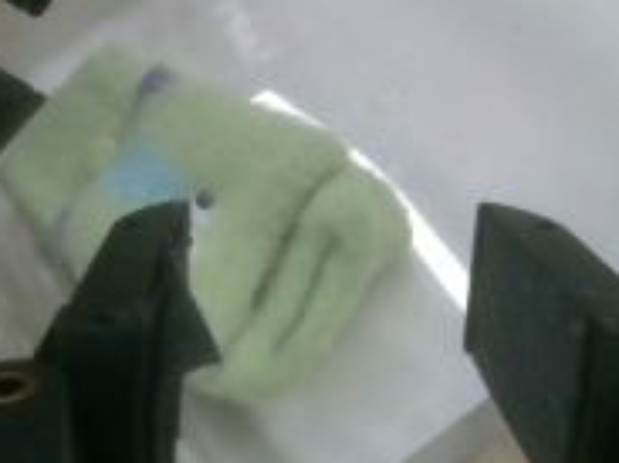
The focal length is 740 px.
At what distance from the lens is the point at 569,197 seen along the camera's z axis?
0.709ft

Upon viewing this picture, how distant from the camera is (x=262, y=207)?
0.17m

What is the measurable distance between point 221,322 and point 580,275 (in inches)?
4.00

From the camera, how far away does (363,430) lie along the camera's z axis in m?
0.20

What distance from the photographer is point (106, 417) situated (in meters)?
0.07

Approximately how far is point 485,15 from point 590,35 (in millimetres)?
33

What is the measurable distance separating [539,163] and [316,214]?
0.275ft

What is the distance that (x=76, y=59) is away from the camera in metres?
0.26

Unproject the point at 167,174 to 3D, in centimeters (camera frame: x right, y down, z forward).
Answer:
(-3.5, -1.4, 17.8)

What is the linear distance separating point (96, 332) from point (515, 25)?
206 millimetres

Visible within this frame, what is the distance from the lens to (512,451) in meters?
0.19

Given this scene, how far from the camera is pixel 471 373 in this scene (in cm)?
20.2

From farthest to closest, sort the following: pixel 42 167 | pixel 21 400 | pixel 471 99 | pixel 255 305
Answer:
pixel 471 99
pixel 42 167
pixel 255 305
pixel 21 400

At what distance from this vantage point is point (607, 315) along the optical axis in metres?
0.07

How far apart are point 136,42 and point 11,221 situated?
0.08 m

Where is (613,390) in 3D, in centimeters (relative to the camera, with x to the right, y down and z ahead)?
(3.0, 1.6, 7.4)

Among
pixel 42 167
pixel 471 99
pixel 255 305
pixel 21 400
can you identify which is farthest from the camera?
pixel 471 99

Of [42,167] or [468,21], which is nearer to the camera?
[42,167]

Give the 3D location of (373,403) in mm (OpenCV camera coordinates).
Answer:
(17, 47, 203)

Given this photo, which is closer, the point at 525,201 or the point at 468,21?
the point at 525,201

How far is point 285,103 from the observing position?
241mm

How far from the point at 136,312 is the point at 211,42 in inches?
7.80

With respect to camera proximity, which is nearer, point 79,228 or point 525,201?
point 79,228
